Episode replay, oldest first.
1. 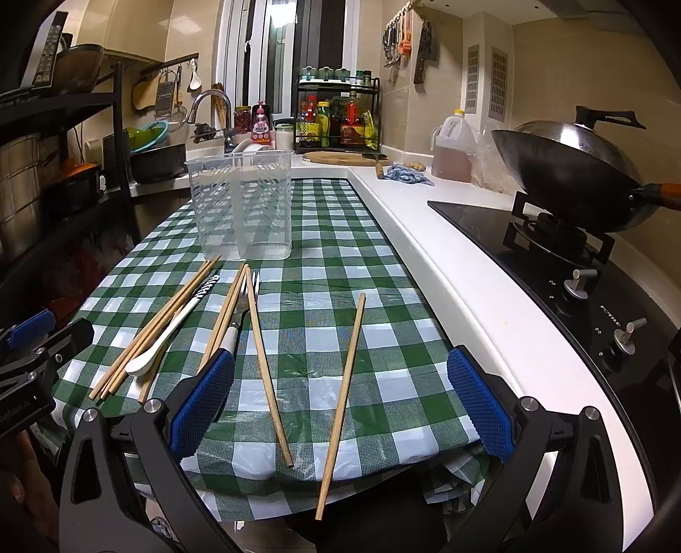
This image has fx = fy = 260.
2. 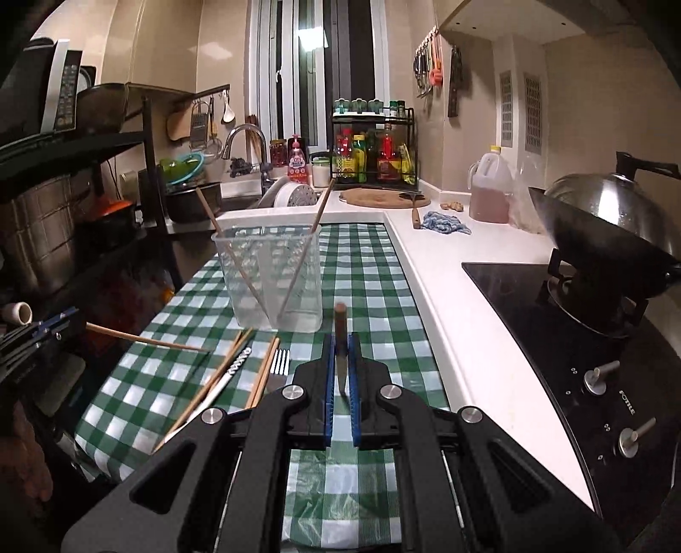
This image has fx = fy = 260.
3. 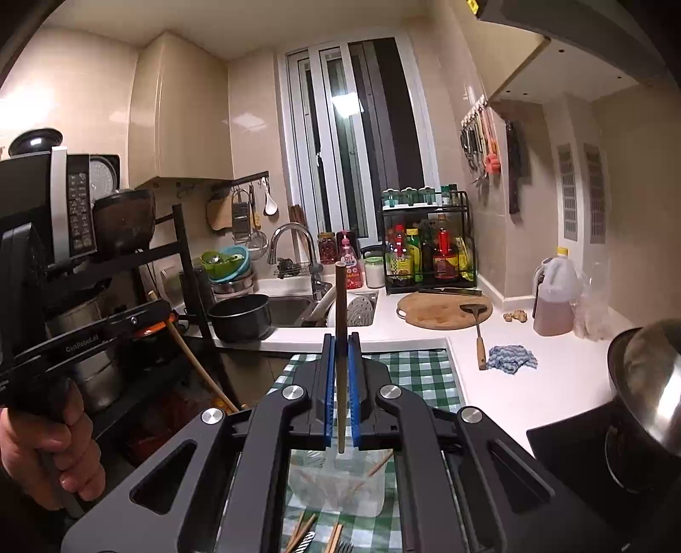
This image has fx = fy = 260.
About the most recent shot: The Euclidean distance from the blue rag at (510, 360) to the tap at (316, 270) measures eight hundred ninety-six millimetres.
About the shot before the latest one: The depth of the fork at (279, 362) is three hundred thirty-one millimetres.
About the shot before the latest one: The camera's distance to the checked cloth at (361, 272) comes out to five hundred fifty-five millimetres.
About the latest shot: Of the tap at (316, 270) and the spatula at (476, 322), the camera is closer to the spatula.
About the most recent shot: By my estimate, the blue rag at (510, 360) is four hundred ninety-three millimetres from the camera.
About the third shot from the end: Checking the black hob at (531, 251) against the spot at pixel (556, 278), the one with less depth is the spot at pixel (556, 278).
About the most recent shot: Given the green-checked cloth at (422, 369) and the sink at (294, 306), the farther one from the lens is the sink.
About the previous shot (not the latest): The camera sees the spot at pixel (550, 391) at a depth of one hundred eighty-five millimetres.
